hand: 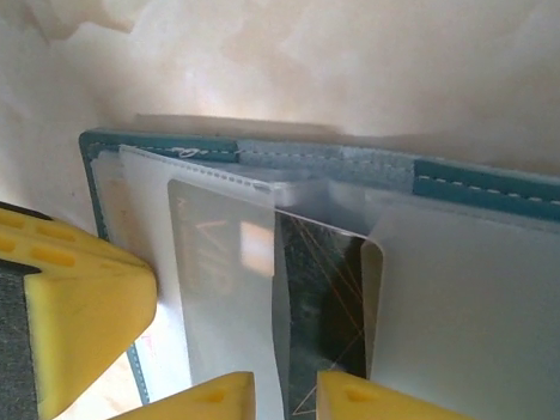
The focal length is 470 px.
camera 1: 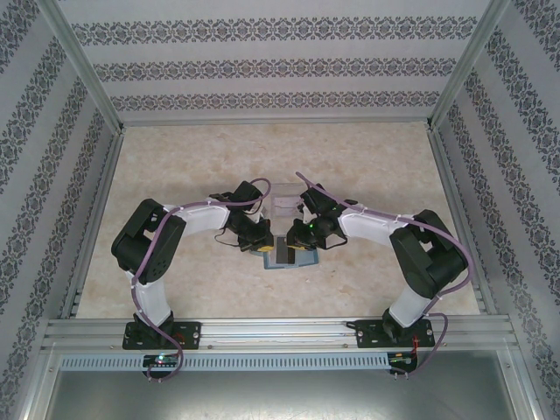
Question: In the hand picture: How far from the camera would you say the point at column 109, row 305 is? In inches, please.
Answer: Approximately 4.5 inches.

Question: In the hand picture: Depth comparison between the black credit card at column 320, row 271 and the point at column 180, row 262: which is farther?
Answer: The point at column 180, row 262 is farther.

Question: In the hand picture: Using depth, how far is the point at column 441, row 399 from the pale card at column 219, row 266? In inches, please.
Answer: Around 2.3 inches, point to point.

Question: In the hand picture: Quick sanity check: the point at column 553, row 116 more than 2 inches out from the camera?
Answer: Yes.

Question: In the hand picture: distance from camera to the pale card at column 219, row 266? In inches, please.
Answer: I'd estimate 4.6 inches.

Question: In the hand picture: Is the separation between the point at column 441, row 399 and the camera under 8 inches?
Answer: Yes.

